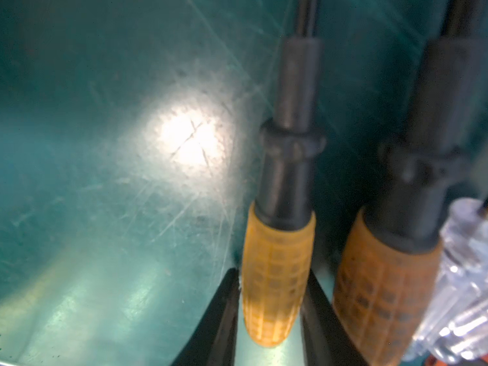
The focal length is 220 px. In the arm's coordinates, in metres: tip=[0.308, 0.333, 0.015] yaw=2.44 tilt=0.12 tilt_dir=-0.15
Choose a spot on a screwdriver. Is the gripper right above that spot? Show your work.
Screwdriver: pixel (387, 273)
Going straight down, the gripper lands at: (273, 292)
Error right in the picture ≈ 0.031 m
Error up in the picture ≈ 0.038 m
Picture right, in the arm's axes = (cos(yaw), sin(yaw)) = (cos(2.44), sin(2.44)) = (-0.764, 0.645)
Picture up, in the arm's axes = (-sin(yaw), cos(yaw)) = (-0.645, -0.764)
Move = error right * picture right + error up * picture up = 0.031 * (-0.764, 0.645) + 0.038 * (-0.645, -0.764) = (-0.048, -0.009) m
New position = tip + move = (0.308, 0.333) + (-0.048, -0.009) = (0.260, 0.324) m
Distance to move = sqrt((-0.048)^2 + (-0.009)^2) = 0.049 m
Lined up (within 0.02 m)? 0.049 >= 0.02, so no
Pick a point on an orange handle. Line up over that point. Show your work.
Orange handle: pixel (261, 286)
Going straight down, the gripper lands at: (273, 292)
Error right in the picture ≈ -0.004 m
Error up in the picture ≈ 0.023 m
Picture right, in the arm's axes = (cos(yaw), sin(yaw)) = (cos(2.44), sin(2.44)) = (-0.764, 0.645)
Picture up, in the arm's axes = (-sin(yaw), cos(yaw)) = (-0.645, -0.764)
Move = error right * picture right + error up * picture up = -0.004 * (-0.764, 0.645) + 0.023 * (-0.645, -0.764) = (-0.012, -0.020) m
New position = tip + move = (0.308, 0.333) + (-0.012, -0.020) = (0.296, 0.313) m
Distance to move = sqrt((-0.012)^2 + (-0.020)^2) = 0.023 m
Lined up already (within 0.02 m)? 0.023 >= 0.02, so no
